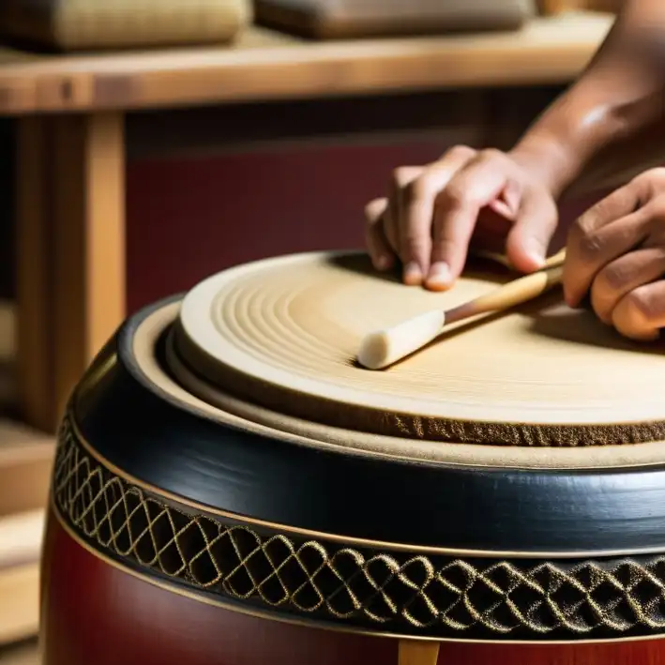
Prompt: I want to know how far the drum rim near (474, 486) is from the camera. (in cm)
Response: 100 cm

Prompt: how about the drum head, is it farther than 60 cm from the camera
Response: yes

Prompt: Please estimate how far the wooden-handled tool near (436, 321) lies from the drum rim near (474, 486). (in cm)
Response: 15 cm

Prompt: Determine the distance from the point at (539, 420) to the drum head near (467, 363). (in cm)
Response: 9 cm

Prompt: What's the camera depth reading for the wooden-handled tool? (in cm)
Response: 113 cm

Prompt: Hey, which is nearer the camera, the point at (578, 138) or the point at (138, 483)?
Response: the point at (138, 483)

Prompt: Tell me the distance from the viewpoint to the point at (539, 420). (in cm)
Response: 103 cm

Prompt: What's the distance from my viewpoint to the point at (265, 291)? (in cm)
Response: 122 cm

